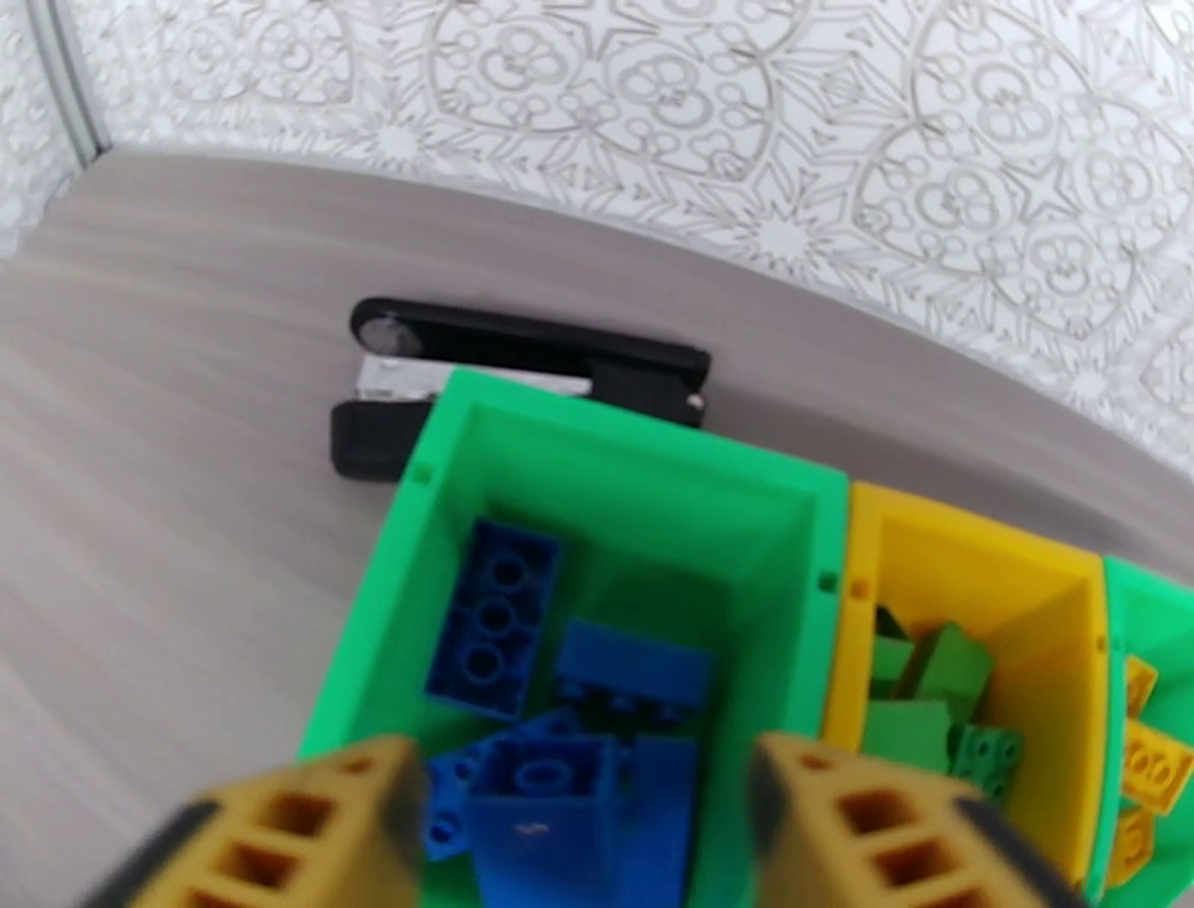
The long blue lego at (487, 647) measures 3.1 cm across.
The z-distance from the camera to the small blue lego at (445, 837) is 16.7 cm.
By my estimate, the yellow container at (1026, 593) is 18.5 cm from the camera.
The z-distance from the camera to the long blue lego at (487, 647) is 19.1 cm.
